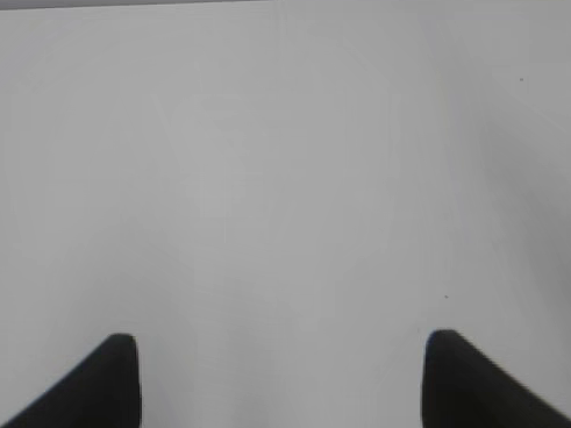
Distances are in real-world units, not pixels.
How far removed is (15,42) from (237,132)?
0.906 feet

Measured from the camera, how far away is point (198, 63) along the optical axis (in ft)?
1.814

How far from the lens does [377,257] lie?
39.5 centimetres

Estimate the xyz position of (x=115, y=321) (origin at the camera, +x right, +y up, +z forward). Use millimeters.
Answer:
(-108, -68, 362)

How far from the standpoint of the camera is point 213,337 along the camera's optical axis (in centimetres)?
35.5

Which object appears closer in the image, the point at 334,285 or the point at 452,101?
the point at 334,285

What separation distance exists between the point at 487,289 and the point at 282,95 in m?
0.249

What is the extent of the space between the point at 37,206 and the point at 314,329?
0.756ft

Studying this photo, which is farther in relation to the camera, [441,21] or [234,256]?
[441,21]

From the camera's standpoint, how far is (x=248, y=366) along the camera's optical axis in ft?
1.121

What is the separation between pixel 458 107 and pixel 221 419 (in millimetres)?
332

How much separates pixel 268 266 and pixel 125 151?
16.8 cm

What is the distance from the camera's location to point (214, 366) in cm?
34.2

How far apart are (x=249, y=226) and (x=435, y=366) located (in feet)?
1.014

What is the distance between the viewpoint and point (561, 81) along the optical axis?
1.722 ft

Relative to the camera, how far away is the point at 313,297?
37.4 centimetres

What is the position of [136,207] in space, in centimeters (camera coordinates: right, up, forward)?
(-11.2, 0.5, 42.7)

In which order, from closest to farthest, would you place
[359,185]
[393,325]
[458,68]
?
[393,325], [359,185], [458,68]

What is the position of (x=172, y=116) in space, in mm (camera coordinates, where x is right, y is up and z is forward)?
(-99, 85, 499)

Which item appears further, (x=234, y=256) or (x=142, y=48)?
(x=142, y=48)

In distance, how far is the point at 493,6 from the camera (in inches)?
24.25

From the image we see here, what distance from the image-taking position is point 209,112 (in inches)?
19.76

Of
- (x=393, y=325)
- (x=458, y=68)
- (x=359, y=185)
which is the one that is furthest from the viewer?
(x=458, y=68)
